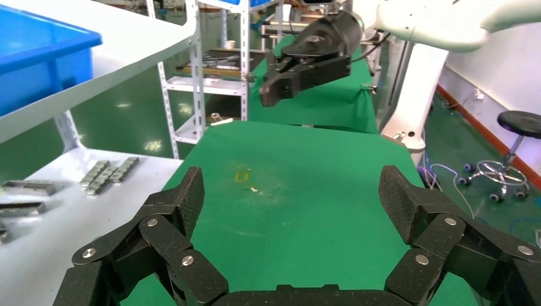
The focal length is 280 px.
The spot at pixel 66,33 or the spot at pixel 73,197: which one is nearer the camera?
That's the spot at pixel 66,33.
The spot at pixel 355,188 — depth?
It's about 0.637 m away.
How far off is the spot at pixel 432,116 from whoever took this picture?
Somewhere near 3.147 m.
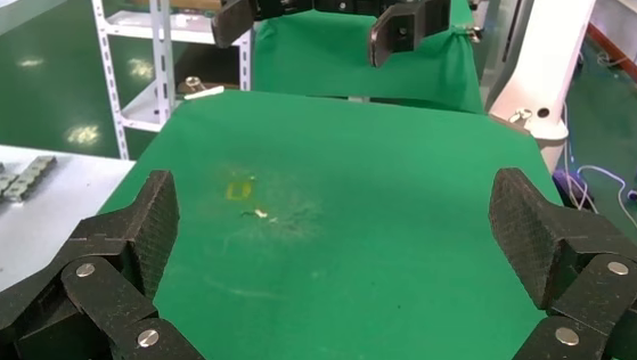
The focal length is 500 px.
The spot at pixel 30,270 or the spot at pixel 34,76: which one is nearer the camera?
That's the spot at pixel 30,270.
The spot at pixel 229,189 — depth?
It's about 0.648 m away.
How far off is the spot at pixel 601,171 from whoever took this picture?
Somewhere near 2.378 m.
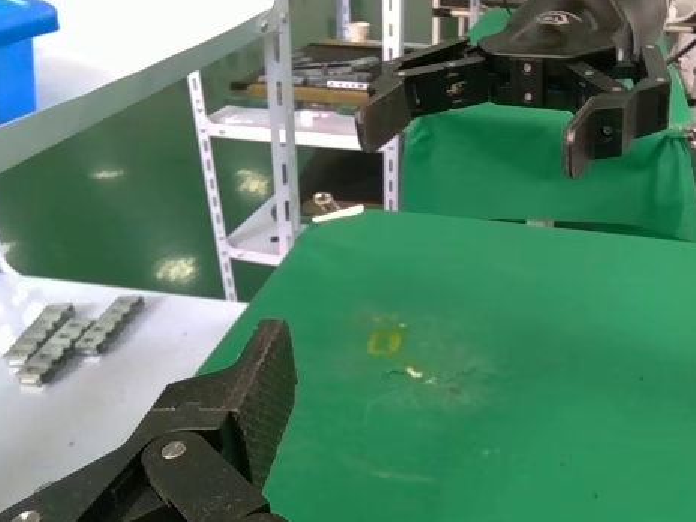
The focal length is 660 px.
The spot at pixel 506,117 or the spot at pixel 677,353: which one is nearer the camera?
That's the spot at pixel 677,353.
The spot at pixel 408,165 — depth?
It's about 1.361 m away.
How far off is the spot at pixel 483,344 from whoever took this picture?
Somewhere near 0.638 m.
